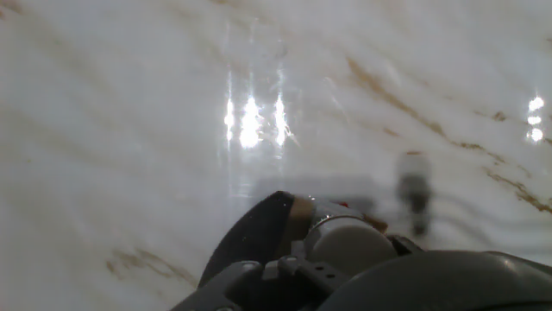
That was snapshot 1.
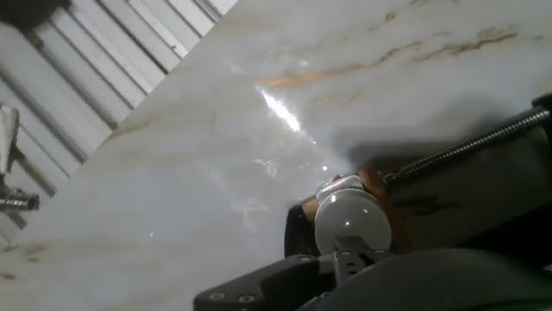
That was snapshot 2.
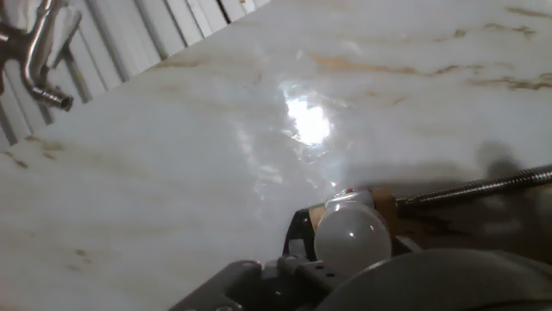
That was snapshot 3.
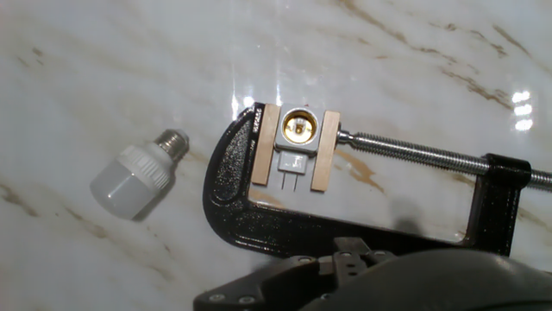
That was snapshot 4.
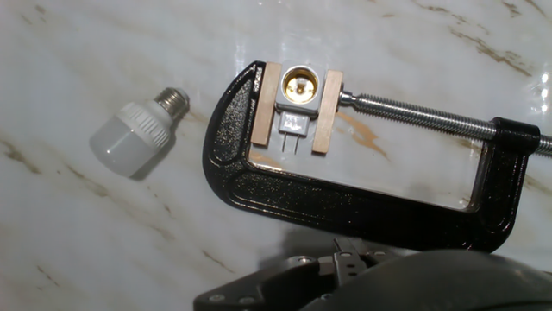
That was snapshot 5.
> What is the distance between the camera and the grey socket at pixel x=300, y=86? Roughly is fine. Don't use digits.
Thirty-five centimetres.
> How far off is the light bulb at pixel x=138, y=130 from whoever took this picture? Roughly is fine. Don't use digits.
Thirty-three centimetres.
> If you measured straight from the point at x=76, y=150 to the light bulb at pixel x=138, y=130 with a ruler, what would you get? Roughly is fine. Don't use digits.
Nine centimetres.
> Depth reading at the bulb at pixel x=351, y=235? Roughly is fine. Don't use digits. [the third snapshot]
Twenty-three centimetres.
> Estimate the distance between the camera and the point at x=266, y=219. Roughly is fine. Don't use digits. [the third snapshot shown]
Thirty-six centimetres.
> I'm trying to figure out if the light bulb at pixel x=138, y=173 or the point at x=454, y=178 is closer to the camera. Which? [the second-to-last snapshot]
The light bulb at pixel x=138, y=173.
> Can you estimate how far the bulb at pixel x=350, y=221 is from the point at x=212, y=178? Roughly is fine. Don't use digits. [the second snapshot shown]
Sixteen centimetres.
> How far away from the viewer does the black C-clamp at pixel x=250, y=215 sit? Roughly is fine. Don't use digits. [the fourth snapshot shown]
Thirty-seven centimetres.
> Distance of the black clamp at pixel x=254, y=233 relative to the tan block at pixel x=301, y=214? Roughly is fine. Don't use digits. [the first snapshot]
Three centimetres.
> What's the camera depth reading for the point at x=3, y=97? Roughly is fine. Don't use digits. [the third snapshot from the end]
Forty centimetres.
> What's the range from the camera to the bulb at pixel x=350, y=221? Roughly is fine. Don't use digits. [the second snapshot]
Twenty-five centimetres.
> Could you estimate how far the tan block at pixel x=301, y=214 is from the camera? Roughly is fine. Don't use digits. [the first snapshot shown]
Twenty-five centimetres.
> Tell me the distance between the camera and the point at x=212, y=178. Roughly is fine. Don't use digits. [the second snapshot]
Thirty-seven centimetres.
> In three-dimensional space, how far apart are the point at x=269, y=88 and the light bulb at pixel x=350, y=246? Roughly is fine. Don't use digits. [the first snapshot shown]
Sixteen centimetres.
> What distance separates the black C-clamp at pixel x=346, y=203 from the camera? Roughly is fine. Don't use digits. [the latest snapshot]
Thirty-six centimetres.
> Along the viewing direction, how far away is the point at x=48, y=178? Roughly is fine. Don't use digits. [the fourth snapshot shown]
Thirty-eight centimetres.
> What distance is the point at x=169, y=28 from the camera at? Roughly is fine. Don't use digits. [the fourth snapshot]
Thirty-eight centimetres.
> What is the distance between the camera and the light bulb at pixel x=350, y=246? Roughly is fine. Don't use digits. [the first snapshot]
Nineteen centimetres.
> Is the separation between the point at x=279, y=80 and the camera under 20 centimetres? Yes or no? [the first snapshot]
No.
